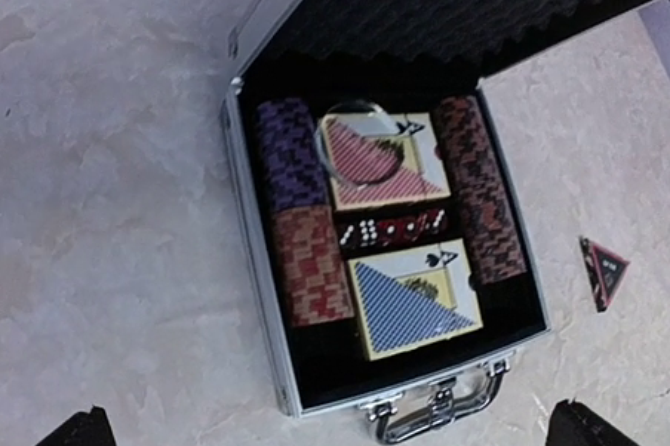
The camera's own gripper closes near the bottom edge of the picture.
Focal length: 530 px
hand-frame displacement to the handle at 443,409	right: 8.1 centimeters, down: 19.1 centimeters, forward: 16.2 centimeters
